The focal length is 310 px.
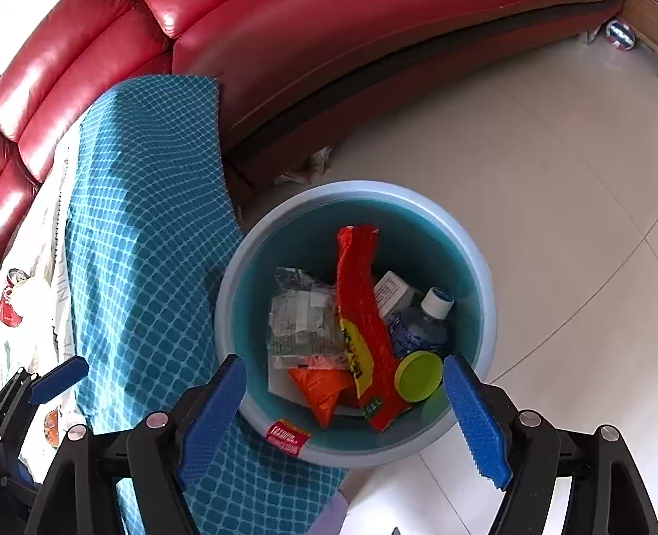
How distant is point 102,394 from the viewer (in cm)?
20.1

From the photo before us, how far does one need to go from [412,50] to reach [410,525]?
1.024 m

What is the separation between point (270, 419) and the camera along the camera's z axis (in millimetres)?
230

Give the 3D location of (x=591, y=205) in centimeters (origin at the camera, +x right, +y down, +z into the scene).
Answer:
(65.5, -16.6, 55.4)

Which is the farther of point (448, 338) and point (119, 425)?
point (448, 338)

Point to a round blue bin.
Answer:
(484,301)

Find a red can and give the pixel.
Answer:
[12, 297]

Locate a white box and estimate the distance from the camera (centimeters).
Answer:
(392, 291), 32.6 centimeters

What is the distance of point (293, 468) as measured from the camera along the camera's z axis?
227 mm

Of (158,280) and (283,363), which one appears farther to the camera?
(283,363)

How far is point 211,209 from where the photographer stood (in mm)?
351

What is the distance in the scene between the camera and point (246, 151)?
1.906 feet

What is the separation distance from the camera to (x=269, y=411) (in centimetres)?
24.0

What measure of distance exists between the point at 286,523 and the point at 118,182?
353 millimetres

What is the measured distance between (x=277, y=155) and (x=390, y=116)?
0.371 meters

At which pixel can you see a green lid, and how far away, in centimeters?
(417, 376), 28.9 centimeters

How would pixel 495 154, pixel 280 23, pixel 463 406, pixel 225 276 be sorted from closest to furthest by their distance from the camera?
1. pixel 463 406
2. pixel 225 276
3. pixel 280 23
4. pixel 495 154

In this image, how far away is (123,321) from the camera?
20.5 cm

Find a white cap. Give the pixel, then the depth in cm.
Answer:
(436, 305), 29.6 cm

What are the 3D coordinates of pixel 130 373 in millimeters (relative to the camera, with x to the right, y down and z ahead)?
(-151, 78, 188)

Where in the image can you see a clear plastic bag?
[299,321]

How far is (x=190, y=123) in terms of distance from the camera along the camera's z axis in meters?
0.391

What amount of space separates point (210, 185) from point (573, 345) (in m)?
0.742
